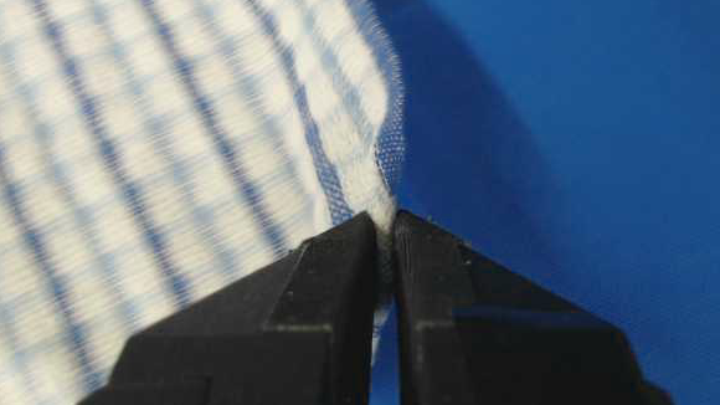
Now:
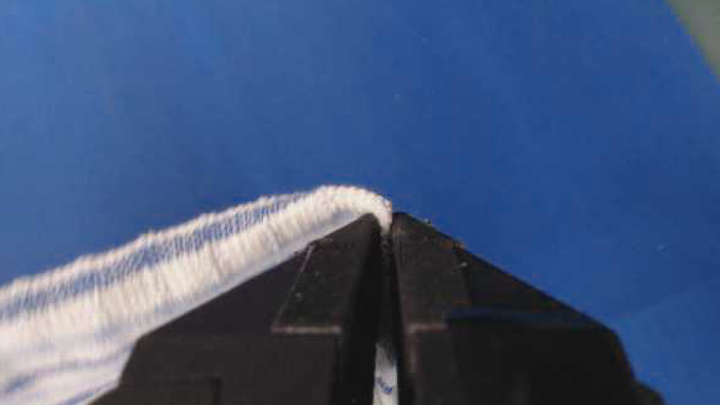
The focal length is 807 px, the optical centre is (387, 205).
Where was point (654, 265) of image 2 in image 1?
out of view
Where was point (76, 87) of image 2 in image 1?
out of view
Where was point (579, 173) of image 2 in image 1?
out of view
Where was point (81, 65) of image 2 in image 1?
out of view
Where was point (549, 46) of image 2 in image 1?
out of view
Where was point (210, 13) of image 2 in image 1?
out of view
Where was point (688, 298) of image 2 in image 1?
out of view
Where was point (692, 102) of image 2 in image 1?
out of view
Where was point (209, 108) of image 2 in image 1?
out of view
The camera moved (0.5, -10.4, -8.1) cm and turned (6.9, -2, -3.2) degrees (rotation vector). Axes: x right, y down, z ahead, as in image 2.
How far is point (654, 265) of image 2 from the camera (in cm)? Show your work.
Match in image 1: out of view, so can't triangulate
Depth ≈ 32.7 cm
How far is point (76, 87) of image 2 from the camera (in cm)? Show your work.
Match in image 1: out of view, so can't triangulate
Depth ≈ 36.8 cm
